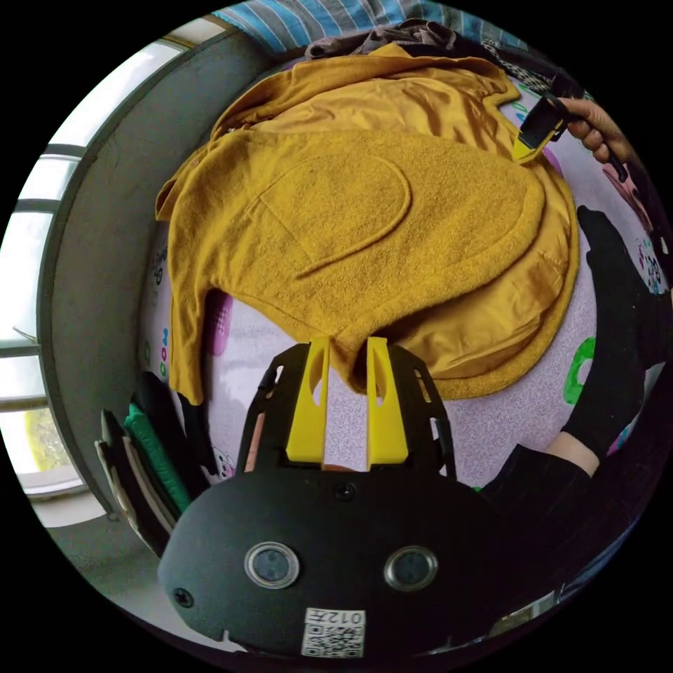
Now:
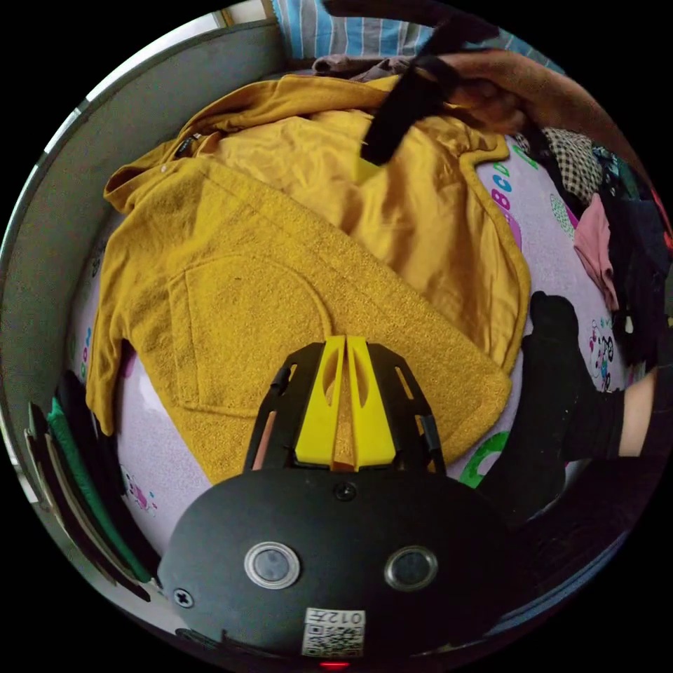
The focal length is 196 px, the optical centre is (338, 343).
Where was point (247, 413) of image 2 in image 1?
[361, 286]
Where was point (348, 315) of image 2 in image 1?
[429, 188]
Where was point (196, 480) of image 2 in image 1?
hidden
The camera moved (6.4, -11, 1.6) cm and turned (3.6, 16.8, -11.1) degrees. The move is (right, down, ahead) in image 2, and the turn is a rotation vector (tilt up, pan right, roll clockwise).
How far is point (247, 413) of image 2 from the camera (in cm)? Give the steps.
Same point in image 1: (361, 286)
Lens distortion: too large to triangulate
Depth by eye: about 16.9 cm
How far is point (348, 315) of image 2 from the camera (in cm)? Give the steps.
Same point in image 1: (429, 188)
Lens distortion: too large to triangulate
Depth by eye: about 17.3 cm
